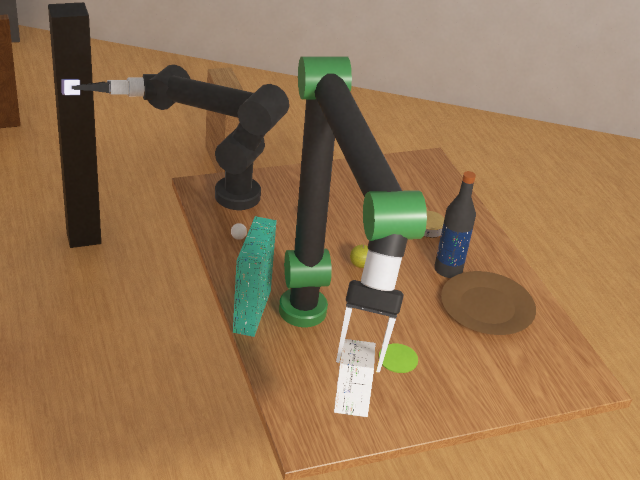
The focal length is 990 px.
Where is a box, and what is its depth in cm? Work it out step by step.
Pixel: (355, 378)
Endpoints: (339, 375), (371, 379)
Size in pixels = sqrt((371 - 339)**2 + (379 - 375)**2) = 32 px
Actual size ~ 5.7 cm
Depth = focal length * actual size / size in pixels = 990 * 5.7 / 32 = 176.3 cm
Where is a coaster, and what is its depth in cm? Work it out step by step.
Pixel: (399, 358)
Endpoints: (385, 354), (416, 363)
Size in pixels = sqrt((416 - 385)**2 + (363 - 354)**2) = 32 px
Actual size ~ 7.7 cm
Depth = focal length * actual size / size in pixels = 990 * 7.7 / 32 = 238.2 cm
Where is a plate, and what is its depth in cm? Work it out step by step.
Pixel: (488, 303)
Endpoints: (442, 289), (534, 316)
Size in pixels = sqrt((534 - 442)**2 + (316 - 289)**2) = 96 px
Actual size ~ 23.8 cm
Depth = focal length * actual size / size in pixels = 990 * 23.8 / 96 = 245.4 cm
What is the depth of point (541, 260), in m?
4.216
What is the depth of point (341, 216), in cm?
275.6
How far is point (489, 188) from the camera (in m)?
4.608
